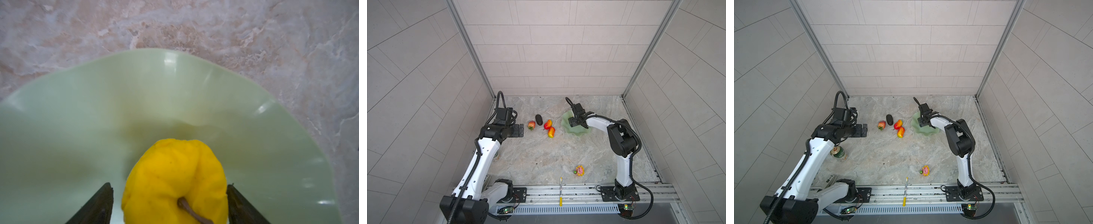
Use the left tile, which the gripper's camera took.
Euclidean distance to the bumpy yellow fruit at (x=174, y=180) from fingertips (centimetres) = 2.6
